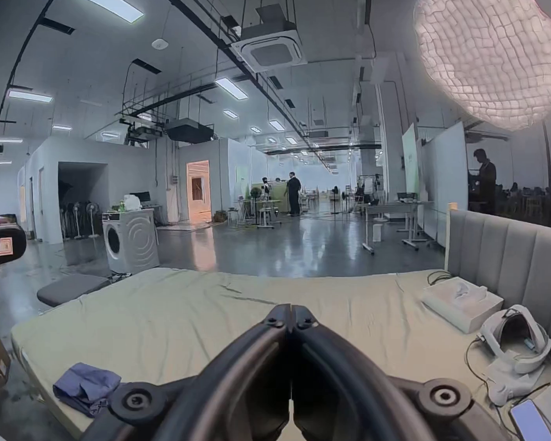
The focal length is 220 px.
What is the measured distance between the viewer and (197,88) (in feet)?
15.583

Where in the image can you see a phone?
(529,427)

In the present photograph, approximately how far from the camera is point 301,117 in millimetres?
7987

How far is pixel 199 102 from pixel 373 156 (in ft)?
20.985

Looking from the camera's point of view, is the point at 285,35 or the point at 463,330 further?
the point at 285,35

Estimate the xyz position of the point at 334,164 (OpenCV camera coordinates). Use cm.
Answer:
(202.3, -191.0, 733.3)

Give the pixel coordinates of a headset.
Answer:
[514, 344]

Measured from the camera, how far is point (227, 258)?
3522mm

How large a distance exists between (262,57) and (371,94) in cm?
474.4

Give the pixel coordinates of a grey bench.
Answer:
(73, 288)

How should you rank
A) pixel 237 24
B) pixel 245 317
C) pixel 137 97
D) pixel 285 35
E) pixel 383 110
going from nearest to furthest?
pixel 245 317 < pixel 285 35 < pixel 237 24 < pixel 383 110 < pixel 137 97

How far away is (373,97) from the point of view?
610.7 cm

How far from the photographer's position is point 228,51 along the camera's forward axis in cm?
320.8

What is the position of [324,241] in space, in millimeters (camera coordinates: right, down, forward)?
(934, 400, 4194)

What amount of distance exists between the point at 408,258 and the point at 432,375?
271.6cm

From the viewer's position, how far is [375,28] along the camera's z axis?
12.506 ft

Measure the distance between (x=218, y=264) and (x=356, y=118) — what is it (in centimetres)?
688.8

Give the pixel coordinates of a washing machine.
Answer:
[132, 242]

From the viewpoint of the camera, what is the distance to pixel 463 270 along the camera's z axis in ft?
2.675

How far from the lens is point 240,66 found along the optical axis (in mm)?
3813

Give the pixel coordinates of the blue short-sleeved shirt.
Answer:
(87,386)

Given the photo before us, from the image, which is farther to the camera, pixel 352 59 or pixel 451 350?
pixel 352 59
